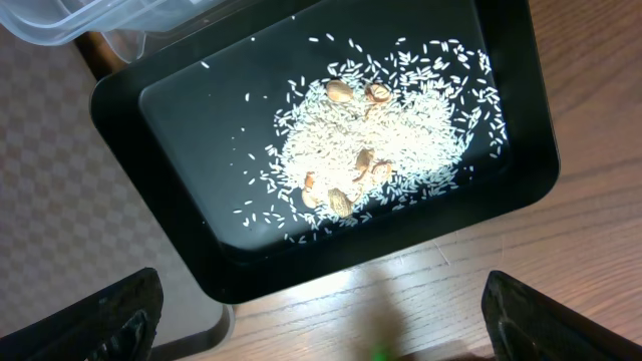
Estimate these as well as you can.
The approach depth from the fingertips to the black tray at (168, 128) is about 17.0 cm.
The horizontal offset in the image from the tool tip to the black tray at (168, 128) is 11.6 cm left.
